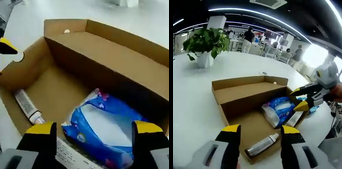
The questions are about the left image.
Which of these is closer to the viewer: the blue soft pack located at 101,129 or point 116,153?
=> point 116,153
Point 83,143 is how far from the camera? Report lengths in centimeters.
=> 15.2 centimeters
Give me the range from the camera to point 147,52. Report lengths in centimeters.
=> 25.2 centimeters
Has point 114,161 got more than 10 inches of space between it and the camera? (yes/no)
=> no
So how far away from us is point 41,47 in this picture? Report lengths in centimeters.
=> 25.7 centimeters
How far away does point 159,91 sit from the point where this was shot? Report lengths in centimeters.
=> 13.9 centimeters
